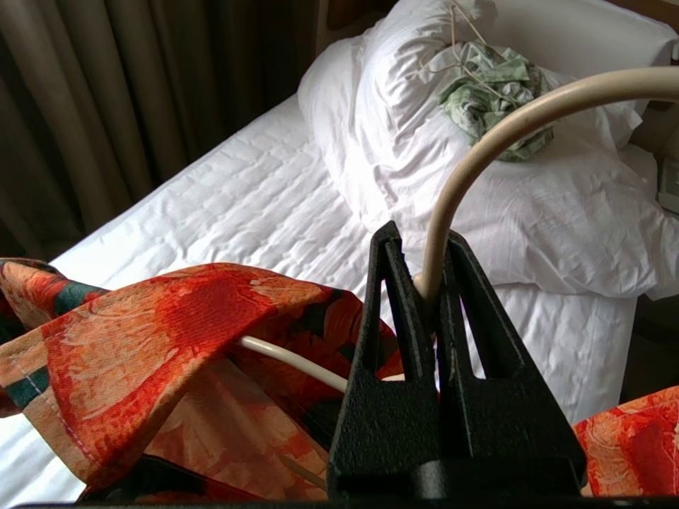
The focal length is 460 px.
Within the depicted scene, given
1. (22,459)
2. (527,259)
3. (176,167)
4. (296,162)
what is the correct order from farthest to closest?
(176,167)
(296,162)
(527,259)
(22,459)

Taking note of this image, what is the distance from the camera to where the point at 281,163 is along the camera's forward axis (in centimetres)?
127.7

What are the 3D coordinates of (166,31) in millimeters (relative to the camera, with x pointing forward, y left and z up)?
(1680, 608, 792)

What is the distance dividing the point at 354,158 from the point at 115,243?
22.94 inches

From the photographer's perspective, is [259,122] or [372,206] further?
[259,122]

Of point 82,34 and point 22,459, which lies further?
point 82,34

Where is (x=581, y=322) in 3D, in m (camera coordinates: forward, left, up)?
(0.986, -0.552, -0.156)

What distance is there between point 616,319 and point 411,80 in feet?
2.40

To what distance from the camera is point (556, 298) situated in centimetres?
102.4

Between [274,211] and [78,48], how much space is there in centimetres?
93.1

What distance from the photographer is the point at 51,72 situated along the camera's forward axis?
1443 mm

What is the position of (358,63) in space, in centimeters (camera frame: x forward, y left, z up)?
(123.6, -5.4, 51.6)

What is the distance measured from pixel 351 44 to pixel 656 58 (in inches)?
33.11

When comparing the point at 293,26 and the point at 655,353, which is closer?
the point at 655,353

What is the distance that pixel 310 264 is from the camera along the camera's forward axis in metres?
1.07

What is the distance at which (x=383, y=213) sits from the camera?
42.08 inches

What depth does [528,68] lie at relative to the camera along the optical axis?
0.96 m

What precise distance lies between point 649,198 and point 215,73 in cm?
167.4

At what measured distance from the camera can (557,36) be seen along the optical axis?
1241 millimetres

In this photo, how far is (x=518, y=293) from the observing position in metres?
1.03

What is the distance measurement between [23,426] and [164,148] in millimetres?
1231

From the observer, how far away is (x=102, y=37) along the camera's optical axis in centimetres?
152.3

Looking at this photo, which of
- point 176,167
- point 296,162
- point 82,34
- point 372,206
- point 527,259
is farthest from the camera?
point 176,167
